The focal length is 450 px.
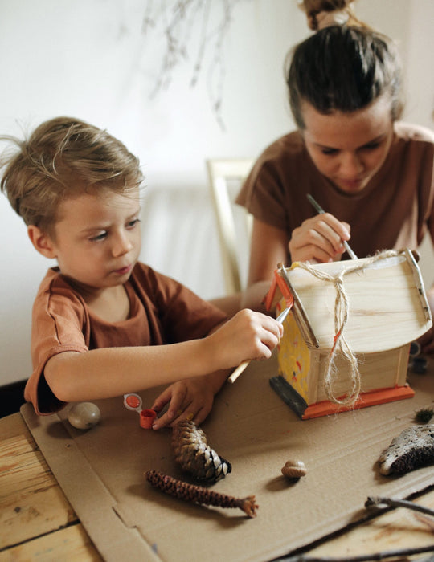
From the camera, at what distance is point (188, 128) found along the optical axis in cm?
147

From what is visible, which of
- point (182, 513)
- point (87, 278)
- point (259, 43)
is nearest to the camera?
point (182, 513)

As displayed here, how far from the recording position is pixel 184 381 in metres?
0.71

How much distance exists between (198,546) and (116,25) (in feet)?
4.26

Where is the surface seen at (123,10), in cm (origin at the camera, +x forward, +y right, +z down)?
(126, -26, -76)

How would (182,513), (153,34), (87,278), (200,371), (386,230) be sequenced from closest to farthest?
(182,513) < (200,371) < (87,278) < (386,230) < (153,34)

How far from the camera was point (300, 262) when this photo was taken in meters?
0.63

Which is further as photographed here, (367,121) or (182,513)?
(367,121)

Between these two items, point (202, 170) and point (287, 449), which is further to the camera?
point (202, 170)

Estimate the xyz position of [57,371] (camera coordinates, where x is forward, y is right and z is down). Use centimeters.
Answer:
(61, -22, 12)

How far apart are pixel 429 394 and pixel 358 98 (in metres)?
0.52

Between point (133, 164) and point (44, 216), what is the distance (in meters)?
0.17

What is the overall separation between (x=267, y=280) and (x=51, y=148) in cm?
52

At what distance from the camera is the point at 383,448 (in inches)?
23.4

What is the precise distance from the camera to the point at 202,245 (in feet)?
5.32

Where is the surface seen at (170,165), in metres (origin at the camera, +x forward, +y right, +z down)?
(1.46, -0.15, -0.37)

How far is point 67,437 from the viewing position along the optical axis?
64 centimetres

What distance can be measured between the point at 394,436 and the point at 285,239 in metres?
0.58

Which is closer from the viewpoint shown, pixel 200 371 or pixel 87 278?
pixel 200 371

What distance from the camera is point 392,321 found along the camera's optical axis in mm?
647

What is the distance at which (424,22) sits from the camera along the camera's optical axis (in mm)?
1409

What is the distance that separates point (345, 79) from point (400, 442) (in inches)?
24.0

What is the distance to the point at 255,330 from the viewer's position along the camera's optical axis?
570mm
